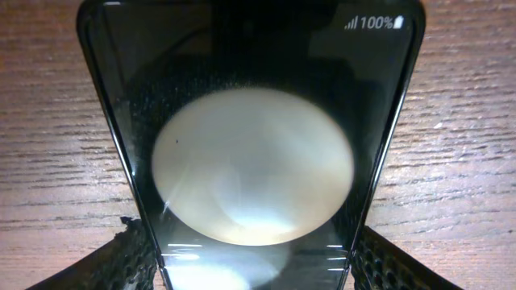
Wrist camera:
### Where does the phone at column 326, row 51 lie vertically with respect to the gripper's line of approach, according to the wrist camera? Roughly is fine. Answer in a sentence.
On the wrist cam picture, the phone at column 326, row 51 is away from where the fingers aim, vertically, by 65 millimetres up.

### Operator check: the phone at column 326, row 51 left or right of TCP? Answer in a sentence.
Measured against the claw, the phone at column 326, row 51 lies right.

